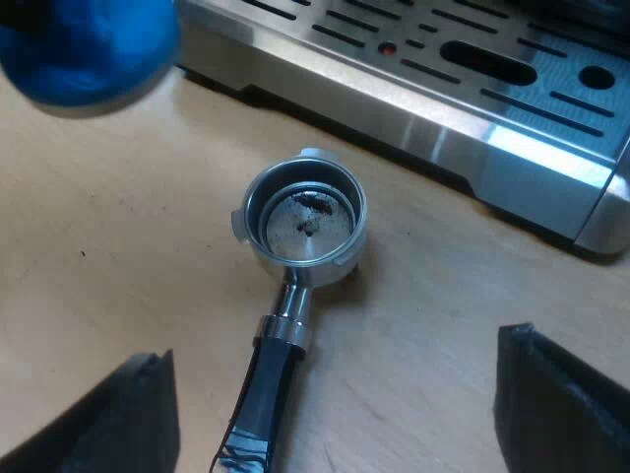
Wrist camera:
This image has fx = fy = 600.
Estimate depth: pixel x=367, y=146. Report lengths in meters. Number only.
0.388

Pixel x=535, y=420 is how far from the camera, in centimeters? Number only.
9.6

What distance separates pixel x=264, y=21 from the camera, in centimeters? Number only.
37.0

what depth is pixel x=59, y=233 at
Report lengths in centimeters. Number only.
36.3

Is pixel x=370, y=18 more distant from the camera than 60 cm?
no

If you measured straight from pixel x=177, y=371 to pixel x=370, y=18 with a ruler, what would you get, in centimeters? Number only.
23.4

